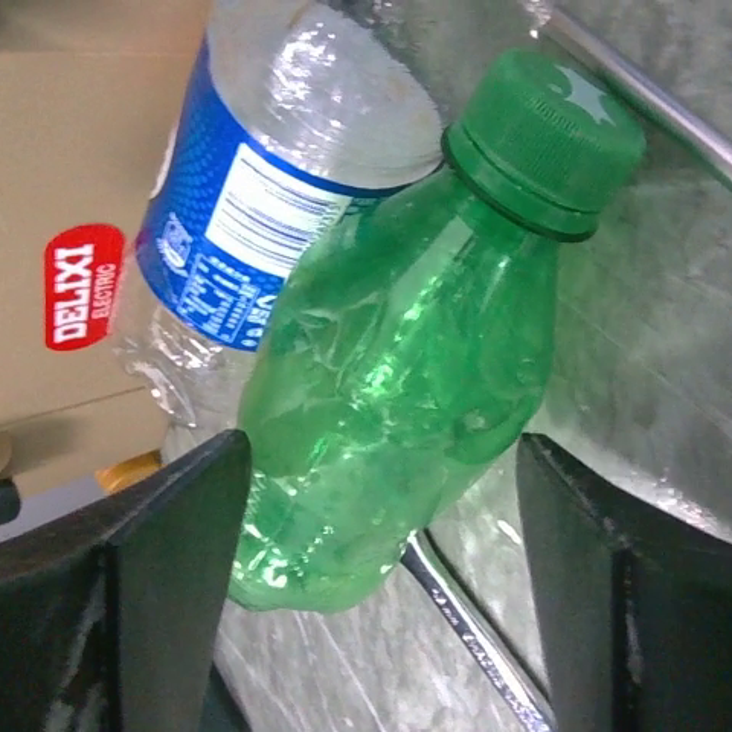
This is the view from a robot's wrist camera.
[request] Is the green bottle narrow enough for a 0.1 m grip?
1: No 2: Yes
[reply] 2
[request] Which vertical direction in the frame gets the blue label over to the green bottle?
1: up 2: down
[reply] 2
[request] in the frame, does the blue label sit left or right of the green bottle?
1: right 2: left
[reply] 2
